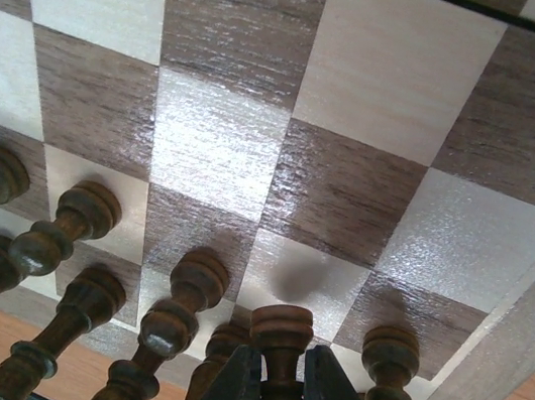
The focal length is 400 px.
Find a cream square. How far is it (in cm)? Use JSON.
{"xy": [291, 282], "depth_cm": 10.7}
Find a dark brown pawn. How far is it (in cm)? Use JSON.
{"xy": [279, 362], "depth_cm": 8.8}
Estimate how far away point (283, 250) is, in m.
0.102
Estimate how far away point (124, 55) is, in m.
0.085
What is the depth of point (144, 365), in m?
0.107
